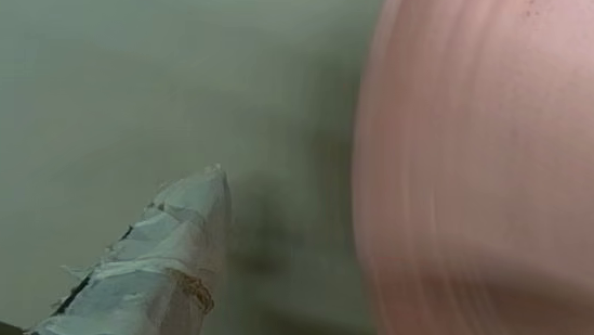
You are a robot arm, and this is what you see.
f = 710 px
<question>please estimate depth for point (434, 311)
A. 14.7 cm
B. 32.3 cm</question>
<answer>A</answer>
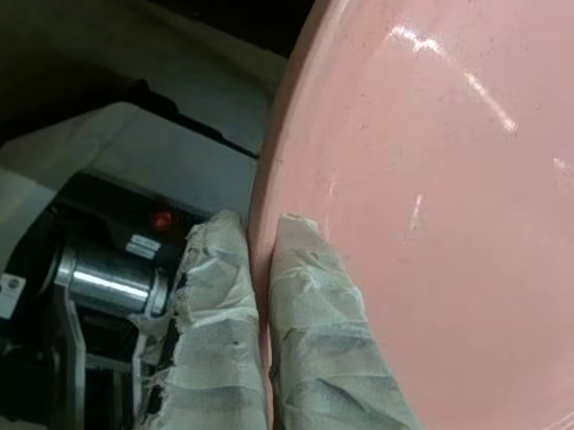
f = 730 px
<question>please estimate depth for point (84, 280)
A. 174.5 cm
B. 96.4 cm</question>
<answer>B</answer>
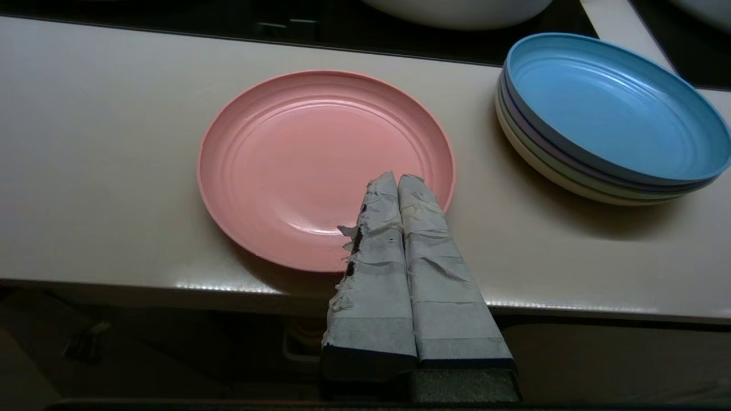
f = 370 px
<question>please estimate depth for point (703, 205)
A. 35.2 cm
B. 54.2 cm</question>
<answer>A</answer>
